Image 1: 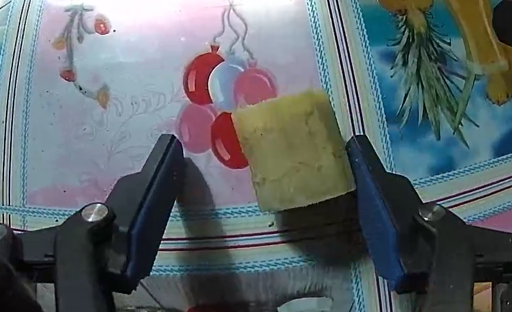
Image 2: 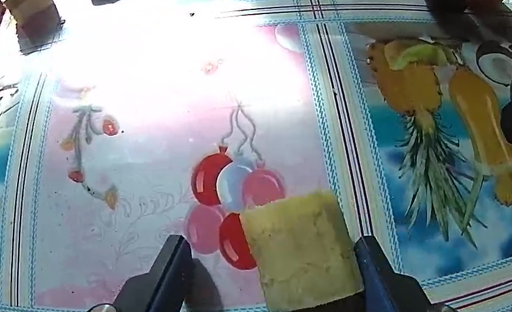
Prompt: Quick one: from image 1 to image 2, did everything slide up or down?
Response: Down

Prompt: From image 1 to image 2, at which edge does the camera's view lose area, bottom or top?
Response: Bottom

